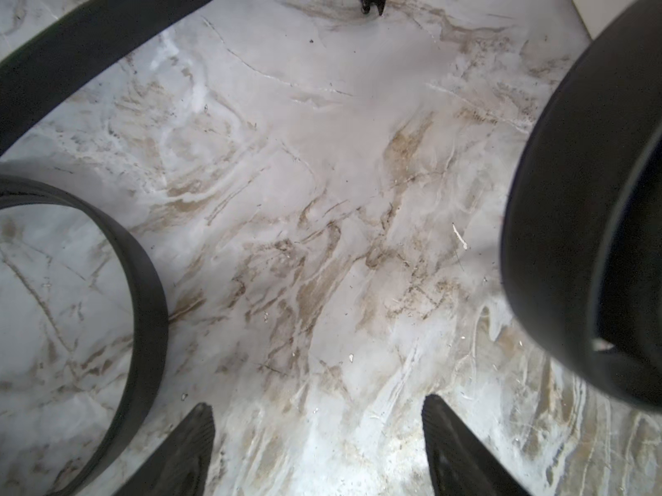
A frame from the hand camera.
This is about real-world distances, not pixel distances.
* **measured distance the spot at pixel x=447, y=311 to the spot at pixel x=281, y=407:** 4.8 inches.
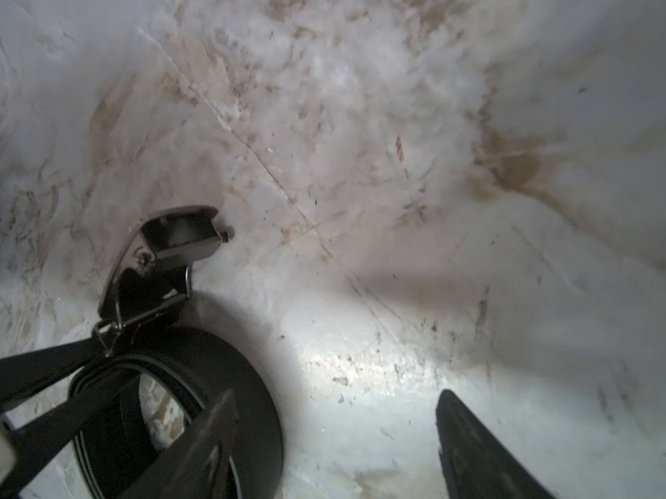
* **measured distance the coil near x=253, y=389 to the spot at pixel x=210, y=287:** 2.3 inches.
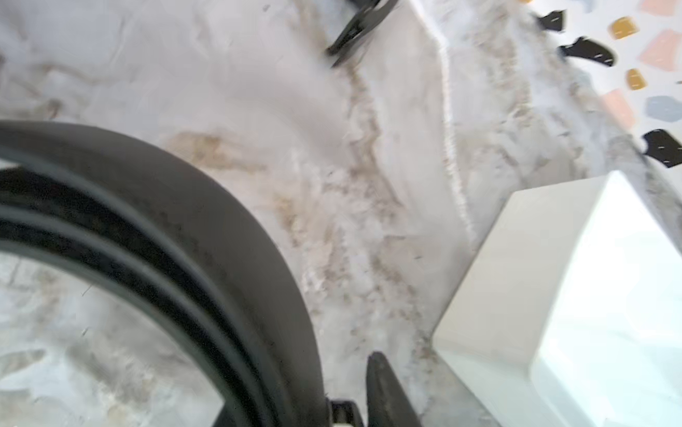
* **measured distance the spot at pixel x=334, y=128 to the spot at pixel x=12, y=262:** 7.7 inches.
